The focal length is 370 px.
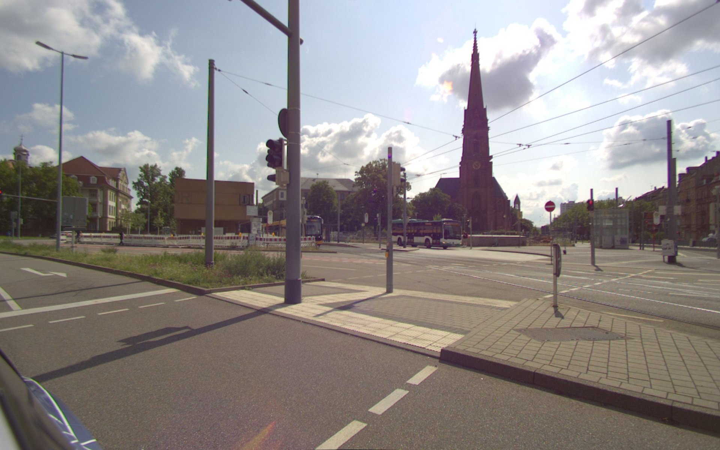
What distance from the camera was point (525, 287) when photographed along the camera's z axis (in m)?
10.2

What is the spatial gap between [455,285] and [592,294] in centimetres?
331

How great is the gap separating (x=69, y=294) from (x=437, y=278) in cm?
1016

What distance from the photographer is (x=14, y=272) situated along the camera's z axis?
537 inches

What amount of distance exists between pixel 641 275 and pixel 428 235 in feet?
87.7

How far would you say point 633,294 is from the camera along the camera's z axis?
890 cm

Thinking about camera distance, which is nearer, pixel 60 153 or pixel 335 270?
pixel 335 270

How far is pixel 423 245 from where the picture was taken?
41095mm

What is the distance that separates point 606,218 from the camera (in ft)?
136

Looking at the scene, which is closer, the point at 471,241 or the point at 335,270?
the point at 335,270

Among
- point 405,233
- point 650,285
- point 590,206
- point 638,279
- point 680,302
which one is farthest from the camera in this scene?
point 405,233

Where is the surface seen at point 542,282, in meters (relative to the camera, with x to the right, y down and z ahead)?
(5.57, 1.70, 11.07)

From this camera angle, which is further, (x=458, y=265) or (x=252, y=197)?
(x=252, y=197)

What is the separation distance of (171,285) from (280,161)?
15.8ft

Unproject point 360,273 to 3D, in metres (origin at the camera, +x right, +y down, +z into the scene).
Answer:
(0.24, 1.86, 14.54)

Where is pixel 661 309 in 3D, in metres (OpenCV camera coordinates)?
(5.81, 1.58, 7.09)

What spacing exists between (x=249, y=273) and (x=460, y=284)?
6.09 metres

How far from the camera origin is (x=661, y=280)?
1200 centimetres

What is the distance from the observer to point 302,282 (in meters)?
10.9

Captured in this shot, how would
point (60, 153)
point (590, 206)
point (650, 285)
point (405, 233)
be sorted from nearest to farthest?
point (650, 285) < point (590, 206) < point (60, 153) < point (405, 233)

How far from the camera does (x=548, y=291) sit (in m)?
9.37

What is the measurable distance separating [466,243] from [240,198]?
28364 mm

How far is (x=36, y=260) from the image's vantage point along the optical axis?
19.5 m
